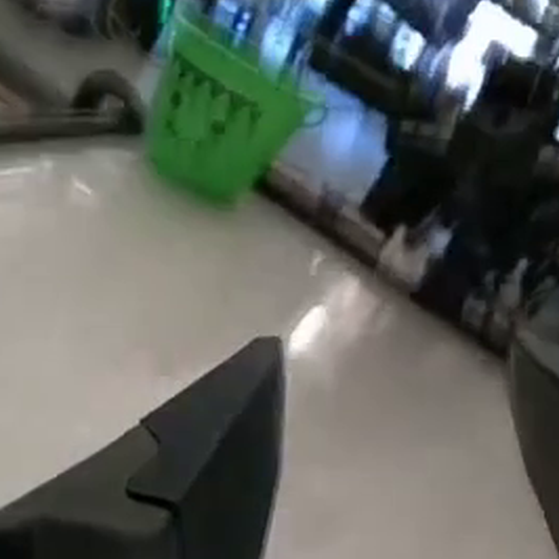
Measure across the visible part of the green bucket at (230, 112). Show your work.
Real span ~ 12.8 cm
Edge pixels: (160, 79), (272, 160)
Span in pixels = sqrt((272 - 160)**2 + (160 - 79)**2) = 138 px
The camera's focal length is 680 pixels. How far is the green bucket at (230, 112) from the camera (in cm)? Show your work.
Depth = focal length * real span / span in pixels = 680 * 12.8 / 138 = 63.1 cm
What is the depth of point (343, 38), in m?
1.426
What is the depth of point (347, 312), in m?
0.622
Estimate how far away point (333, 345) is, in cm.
54.5
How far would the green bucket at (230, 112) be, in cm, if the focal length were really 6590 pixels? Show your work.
Depth = focal length * real span / span in pixels = 6590 * 12.8 / 138 = 611.2 cm
